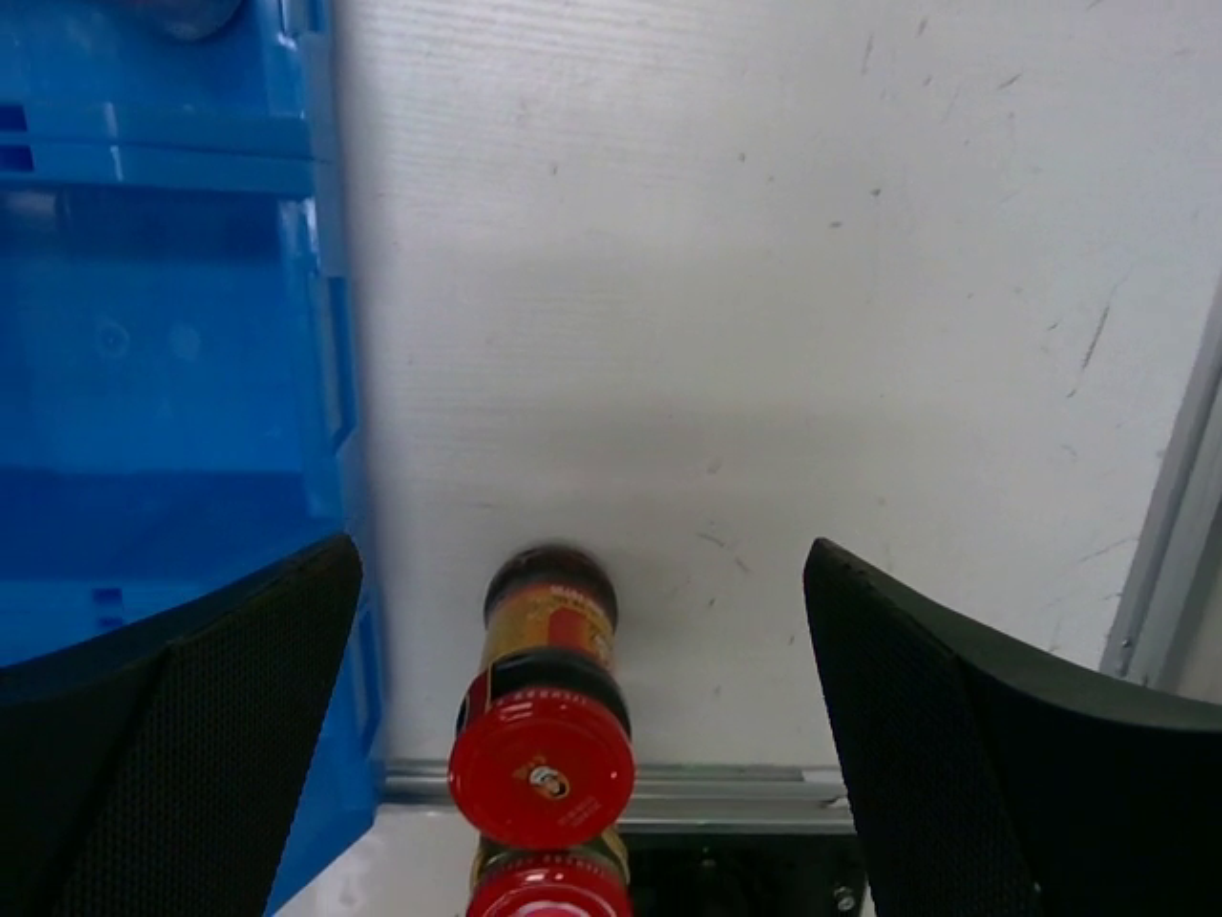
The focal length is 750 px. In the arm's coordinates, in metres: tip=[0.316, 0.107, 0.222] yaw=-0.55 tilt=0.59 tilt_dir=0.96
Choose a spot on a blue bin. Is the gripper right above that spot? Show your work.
Blue bin: at (180, 444)
Where the gripper would land: (581, 370)
Offset right in the picture ≈ -0.190 m
Offset up in the picture ≈ -0.034 m
Picture right, in the arm's axes = (cos(yaw), sin(yaw)) = (cos(-0.55), sin(-0.55)) = (0.853, -0.523)
Picture up, in the arm's axes = (-sin(yaw), cos(yaw)) = (0.523, 0.853)
Move = offset right × picture right + offset up × picture up = -0.190 × (0.853, -0.523) + (-0.034) × (0.523, 0.853) = (-0.180, 0.070) m
New position = tip + move = (0.316, 0.107) + (-0.180, 0.070) = (0.136, 0.177) m
Distance to move = √((-0.180)² + 0.070²) = 0.193 m
Lined up (within 0.02 m)? 0.193 ≥ 0.02, so no
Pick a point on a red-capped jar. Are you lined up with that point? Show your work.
Red-capped jar: at (541, 759)
Where the gripper would land: (581, 370)
Offset right in the picture ≈ -0.014 m
Offset up in the picture ≈ -0.113 m
Picture right, in the arm's axes = (cos(yaw), sin(yaw)) = (cos(-0.55), sin(-0.55)) = (0.853, -0.523)
Picture up, in the arm's axes = (-sin(yaw), cos(yaw)) = (0.523, 0.853)
Move = offset right × picture right + offset up × picture up = -0.014 × (0.853, -0.523) + (-0.113) × (0.523, 0.853) = (-0.071, -0.089) m
New position = tip + move = (0.316, 0.107) + (-0.071, -0.089) = (0.245, 0.018) m
Distance to move = √((-0.071)² + (-0.089)²) = 0.114 m
Lined up (within 0.02 m)? 0.114 ≥ 0.02, so no
